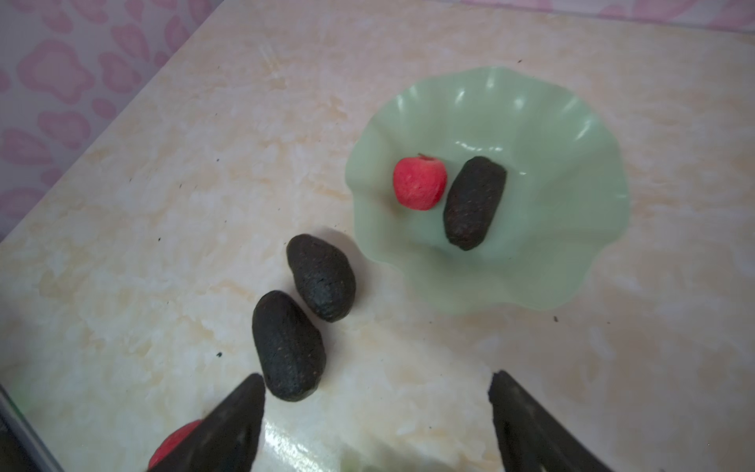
(1) Suppose someone at the camera is told the dark avocado seen at 287,336 is leftward of the red fruit seen at 420,177. Were they told the truth?
A. no
B. yes
Solution: B.
(2) If the red fruit seen at 420,177 stays put and the dark avocado seen at 287,336 is nudged so they separate, which way is the dark avocado seen at 287,336 nudged, right or left, as the camera sees it?
A. left
B. right
Solution: A.
